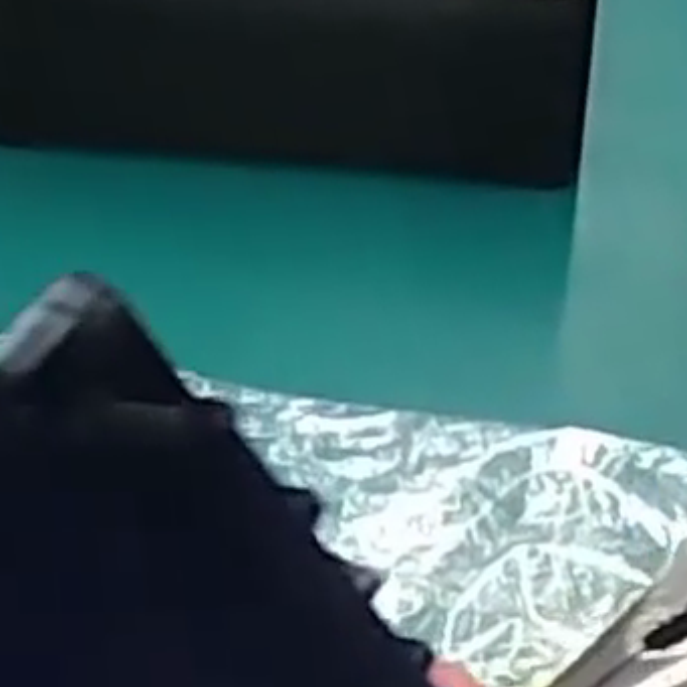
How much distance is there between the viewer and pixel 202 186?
37.1 cm

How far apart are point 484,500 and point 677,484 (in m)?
0.04

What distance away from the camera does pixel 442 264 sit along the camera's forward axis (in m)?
0.34

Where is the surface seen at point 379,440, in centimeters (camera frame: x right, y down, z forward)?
(0.8, 2.0, 30.6)

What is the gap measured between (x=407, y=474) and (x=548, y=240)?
78 millimetres

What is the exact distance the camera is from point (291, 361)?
323mm

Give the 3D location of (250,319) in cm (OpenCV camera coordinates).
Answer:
(-2.0, -0.5, 33.3)

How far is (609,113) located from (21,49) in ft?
0.48

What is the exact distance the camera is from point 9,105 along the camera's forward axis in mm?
379

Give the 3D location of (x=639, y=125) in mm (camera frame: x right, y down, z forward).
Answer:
(75, -56, 376)

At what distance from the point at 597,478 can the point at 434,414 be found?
1.47 inches

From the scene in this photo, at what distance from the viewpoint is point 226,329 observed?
1.080 feet

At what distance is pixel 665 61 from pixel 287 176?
0.377 feet

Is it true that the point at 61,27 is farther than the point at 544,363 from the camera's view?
Yes

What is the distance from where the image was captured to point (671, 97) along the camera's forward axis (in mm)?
390

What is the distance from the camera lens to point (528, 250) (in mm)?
345

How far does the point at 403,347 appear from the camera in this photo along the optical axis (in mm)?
328

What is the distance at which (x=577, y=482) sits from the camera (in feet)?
0.96

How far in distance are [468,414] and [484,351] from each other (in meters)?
0.02
